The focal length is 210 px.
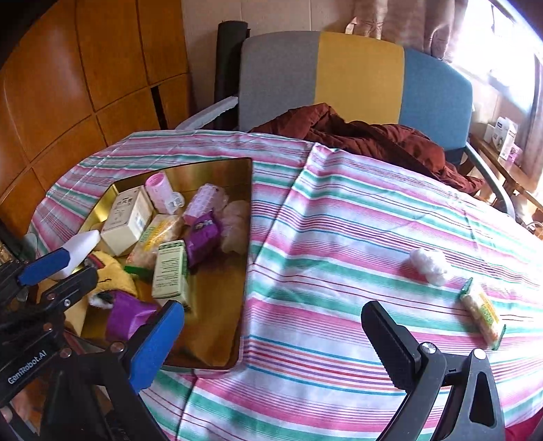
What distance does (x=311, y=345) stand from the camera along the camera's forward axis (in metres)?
0.168

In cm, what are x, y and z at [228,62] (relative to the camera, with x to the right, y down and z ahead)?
(-22.3, -83.7, 88.1)

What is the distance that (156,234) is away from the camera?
242mm

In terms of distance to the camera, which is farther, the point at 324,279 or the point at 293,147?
the point at 293,147

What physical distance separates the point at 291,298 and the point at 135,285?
0.630 feet

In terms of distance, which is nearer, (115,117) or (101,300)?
(101,300)

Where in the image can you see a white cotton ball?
(425,265)

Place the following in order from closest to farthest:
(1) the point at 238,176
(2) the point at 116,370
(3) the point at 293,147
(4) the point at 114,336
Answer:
(2) the point at 116,370, (4) the point at 114,336, (1) the point at 238,176, (3) the point at 293,147

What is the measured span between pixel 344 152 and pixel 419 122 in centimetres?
61.8

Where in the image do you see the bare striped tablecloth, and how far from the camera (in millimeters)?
(343, 239), 256 millimeters

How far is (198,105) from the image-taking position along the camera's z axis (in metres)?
1.294

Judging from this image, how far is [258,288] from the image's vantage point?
21.9 centimetres

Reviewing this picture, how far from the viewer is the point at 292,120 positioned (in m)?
0.552

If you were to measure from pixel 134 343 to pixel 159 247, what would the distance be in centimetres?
17.3

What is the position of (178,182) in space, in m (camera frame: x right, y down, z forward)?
(-0.155, -0.066, 0.330)

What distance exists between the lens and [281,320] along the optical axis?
0.191 m

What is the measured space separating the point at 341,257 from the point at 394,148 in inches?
15.44

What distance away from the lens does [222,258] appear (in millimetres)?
245

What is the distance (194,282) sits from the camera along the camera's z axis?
22.3 centimetres

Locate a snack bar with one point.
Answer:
(481, 314)
